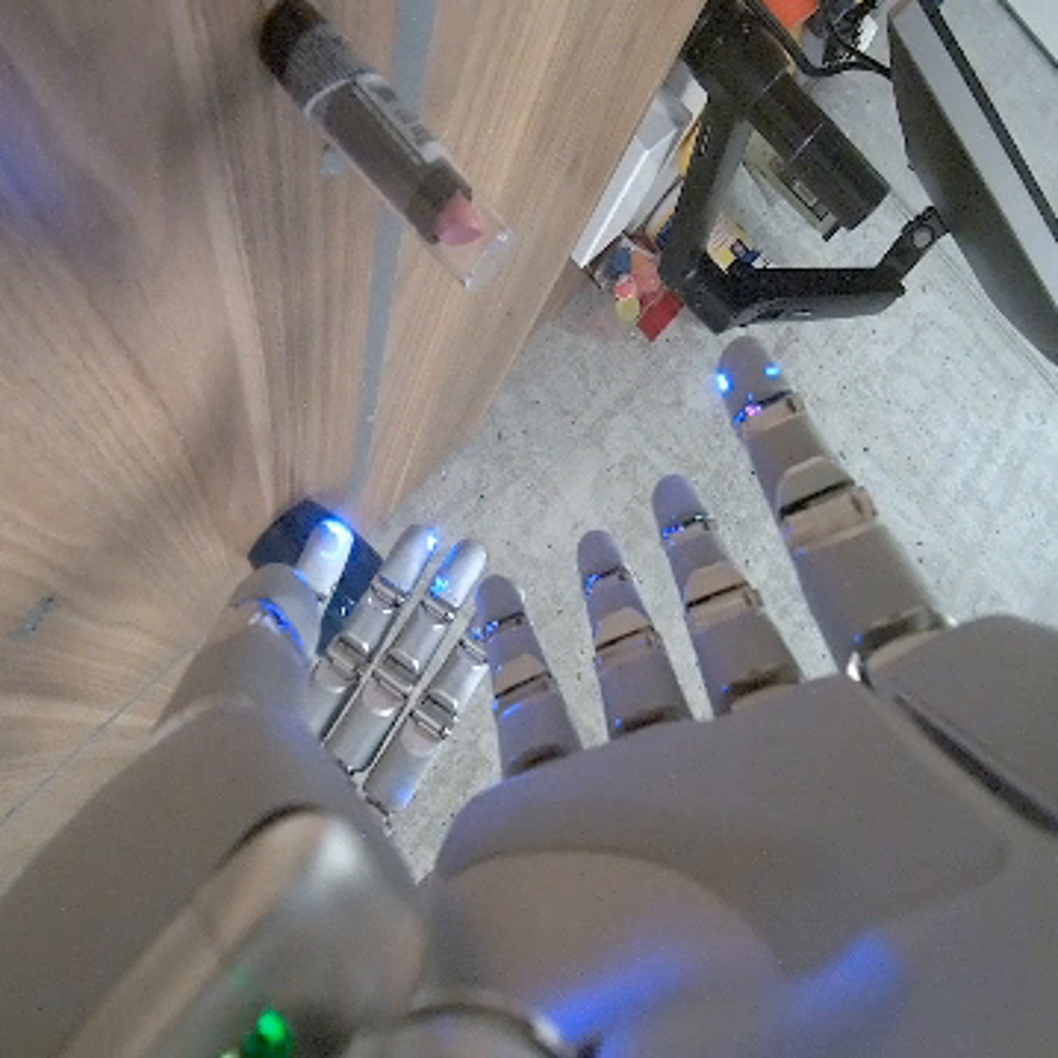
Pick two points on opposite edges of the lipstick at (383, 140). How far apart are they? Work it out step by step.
True size ≈ 2.1 cm
Edges: (354, 167), (417, 109)
Size in the image = √((417 − 354)² + (167 − 109)²) = 86 px
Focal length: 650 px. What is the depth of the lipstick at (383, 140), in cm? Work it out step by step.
Distance from the camera = focal length × true size / size in the image = 650 × 2.1 / 86 = 15.9 cm
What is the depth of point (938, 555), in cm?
114.4
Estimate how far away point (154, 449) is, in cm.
25.7
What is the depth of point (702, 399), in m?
1.065
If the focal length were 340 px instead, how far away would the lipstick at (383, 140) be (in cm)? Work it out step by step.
Distance from the camera = focal length × true size / size in the image = 340 × 2.1 / 86 = 8.3 cm
